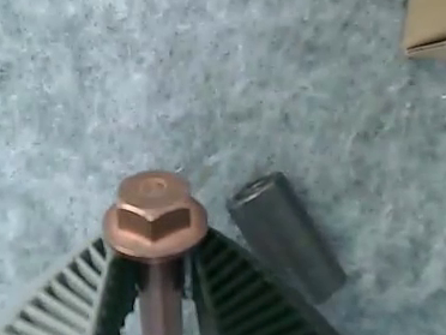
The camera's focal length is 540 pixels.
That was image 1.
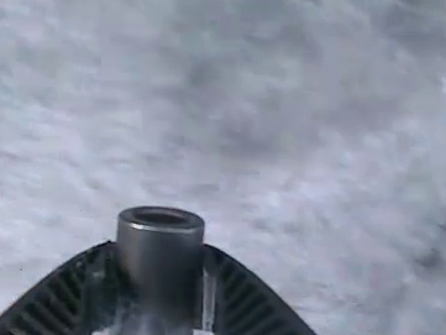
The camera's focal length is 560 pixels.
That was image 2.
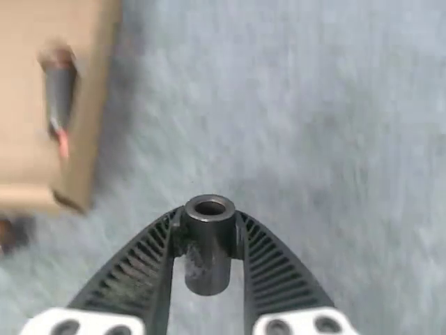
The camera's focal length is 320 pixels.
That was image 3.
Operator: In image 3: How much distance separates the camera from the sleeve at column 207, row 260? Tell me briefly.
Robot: Roughly 118 mm.
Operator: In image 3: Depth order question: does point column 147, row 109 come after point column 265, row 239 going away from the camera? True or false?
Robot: true
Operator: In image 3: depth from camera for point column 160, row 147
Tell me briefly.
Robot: Close to 230 mm.
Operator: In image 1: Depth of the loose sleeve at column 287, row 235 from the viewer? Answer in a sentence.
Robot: The depth is 136 mm.
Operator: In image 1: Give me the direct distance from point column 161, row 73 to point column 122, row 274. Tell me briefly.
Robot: Just about 55 mm.
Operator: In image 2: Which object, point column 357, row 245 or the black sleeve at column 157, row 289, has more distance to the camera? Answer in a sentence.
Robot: Point column 357, row 245 is deeper.
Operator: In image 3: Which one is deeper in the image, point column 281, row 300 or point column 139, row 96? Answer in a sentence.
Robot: That would be point column 139, row 96.
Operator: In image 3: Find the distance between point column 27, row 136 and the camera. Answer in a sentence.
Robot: The depth is 223 mm.
